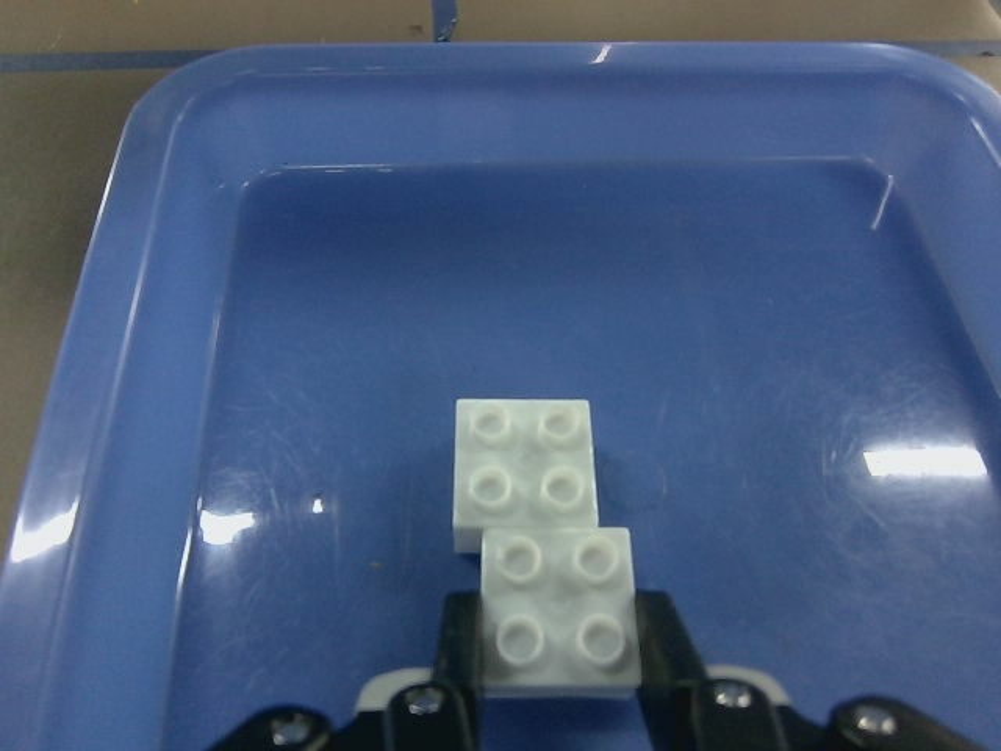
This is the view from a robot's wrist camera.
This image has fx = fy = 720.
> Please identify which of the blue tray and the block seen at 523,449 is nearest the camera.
block
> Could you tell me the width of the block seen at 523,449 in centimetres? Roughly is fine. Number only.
3
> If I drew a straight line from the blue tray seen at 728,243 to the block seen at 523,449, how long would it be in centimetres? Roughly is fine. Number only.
11
